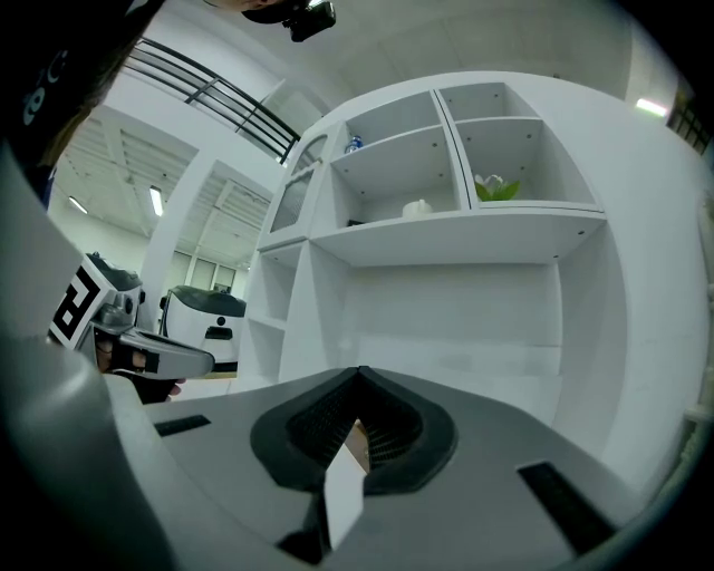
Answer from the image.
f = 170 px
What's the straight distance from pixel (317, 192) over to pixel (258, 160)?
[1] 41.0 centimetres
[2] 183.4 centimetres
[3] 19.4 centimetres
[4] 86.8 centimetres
2

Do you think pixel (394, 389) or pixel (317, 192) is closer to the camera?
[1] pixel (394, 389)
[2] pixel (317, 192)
1

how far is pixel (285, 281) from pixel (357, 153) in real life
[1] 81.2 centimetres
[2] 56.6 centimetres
2

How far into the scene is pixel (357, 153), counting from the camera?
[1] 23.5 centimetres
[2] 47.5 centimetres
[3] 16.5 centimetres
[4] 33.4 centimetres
2

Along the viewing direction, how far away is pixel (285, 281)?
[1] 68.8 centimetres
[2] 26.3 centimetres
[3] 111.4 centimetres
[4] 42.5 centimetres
1

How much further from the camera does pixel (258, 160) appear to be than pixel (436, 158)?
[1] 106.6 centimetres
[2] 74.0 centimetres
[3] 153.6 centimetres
1

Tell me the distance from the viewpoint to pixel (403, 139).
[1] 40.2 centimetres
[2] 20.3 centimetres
1

